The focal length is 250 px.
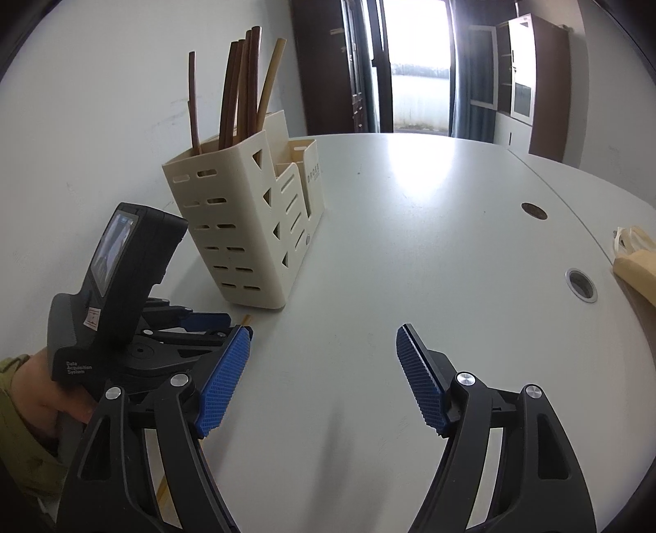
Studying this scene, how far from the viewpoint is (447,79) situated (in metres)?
2.141

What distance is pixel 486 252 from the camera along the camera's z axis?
10.82 inches

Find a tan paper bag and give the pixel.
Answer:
[635,267]

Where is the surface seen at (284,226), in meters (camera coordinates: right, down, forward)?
(-0.042, -0.040, 0.239)

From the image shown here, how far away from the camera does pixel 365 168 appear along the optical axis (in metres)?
0.498

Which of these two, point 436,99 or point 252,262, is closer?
point 252,262

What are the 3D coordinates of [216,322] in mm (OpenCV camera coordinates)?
(-100, 48, 207)

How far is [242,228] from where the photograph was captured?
184 mm

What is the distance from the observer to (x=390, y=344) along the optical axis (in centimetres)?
20.9

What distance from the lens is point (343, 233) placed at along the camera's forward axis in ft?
1.096

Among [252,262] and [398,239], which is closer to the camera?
[252,262]

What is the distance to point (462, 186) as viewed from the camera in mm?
412

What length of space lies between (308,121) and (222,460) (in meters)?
2.386

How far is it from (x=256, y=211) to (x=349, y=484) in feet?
0.703

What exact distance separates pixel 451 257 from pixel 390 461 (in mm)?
229

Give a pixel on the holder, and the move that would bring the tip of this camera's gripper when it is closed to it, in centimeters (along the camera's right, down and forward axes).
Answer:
[242, 229], offset (-6.7, -6.7, 5.6)

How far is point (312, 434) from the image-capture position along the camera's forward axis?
159mm

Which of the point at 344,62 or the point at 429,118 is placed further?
the point at 429,118
